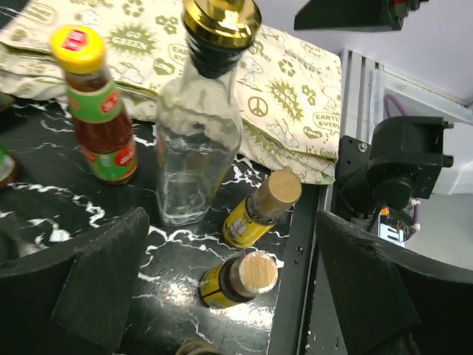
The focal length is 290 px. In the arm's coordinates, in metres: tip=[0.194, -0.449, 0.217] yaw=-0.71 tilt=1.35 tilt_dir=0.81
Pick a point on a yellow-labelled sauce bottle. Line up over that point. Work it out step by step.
Yellow-labelled sauce bottle: at (256, 214)
Spot straight below the gripper: (192, 276)
Offset right in the picture ≈ 0.042 m
Offset up in the picture ≈ 0.039 m
Picture right, in the arm's axes = (cos(yaw), sin(yaw)) = (cos(-0.71), sin(-0.71)) = (0.758, -0.652)
Picture up, in the arm's axes = (-sin(yaw), cos(yaw)) = (0.652, 0.758)
Move = offset right * picture right + offset up * picture up = 0.042 * (0.758, -0.652) + 0.039 * (0.652, 0.758) = (0.057, 0.002) m
New position = tip + move = (0.194, -0.449) + (0.057, 0.002) = (0.251, -0.447) m
Distance to move = sqrt(0.057^2 + 0.002^2) = 0.057 m
Lined up before moving (within 0.02 m)? 0.057 >= 0.02, so no
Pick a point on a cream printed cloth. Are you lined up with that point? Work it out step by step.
Cream printed cloth: at (288, 84)
Spot straight below the gripper: (192, 276)
Offset right in the picture ≈ 0.117 m
Offset up in the picture ≈ 0.278 m
Picture right, in the arm's axes = (cos(yaw), sin(yaw)) = (cos(-0.71), sin(-0.71)) = (0.758, -0.652)
Picture up, in the arm's axes = (-sin(yaw), cos(yaw)) = (0.652, 0.758)
Move = offset right * picture right + offset up * picture up = 0.117 * (0.758, -0.652) + 0.278 * (0.652, 0.758) = (0.270, 0.134) m
New position = tip + move = (0.194, -0.449) + (0.270, 0.134) = (0.464, -0.315) m
Distance to move = sqrt(0.270^2 + 0.134^2) = 0.301 m
Lined up (within 0.02 m)? 0.301 >= 0.02, so no
